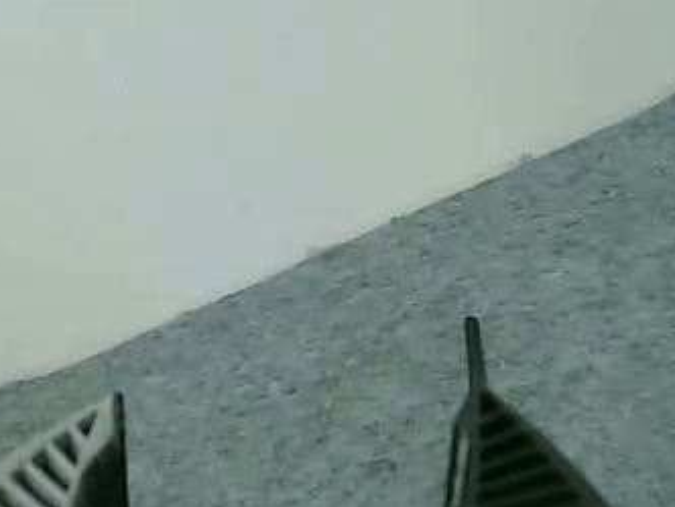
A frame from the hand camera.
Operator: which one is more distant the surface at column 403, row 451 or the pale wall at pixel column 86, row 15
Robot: The pale wall at pixel column 86, row 15
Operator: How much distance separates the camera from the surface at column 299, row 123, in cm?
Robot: 47 centimeters
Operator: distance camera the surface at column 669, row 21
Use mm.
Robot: 510 millimeters
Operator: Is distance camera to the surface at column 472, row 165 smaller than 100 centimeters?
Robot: Yes
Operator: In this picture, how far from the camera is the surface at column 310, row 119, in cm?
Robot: 47 centimeters
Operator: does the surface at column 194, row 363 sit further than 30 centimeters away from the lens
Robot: Yes
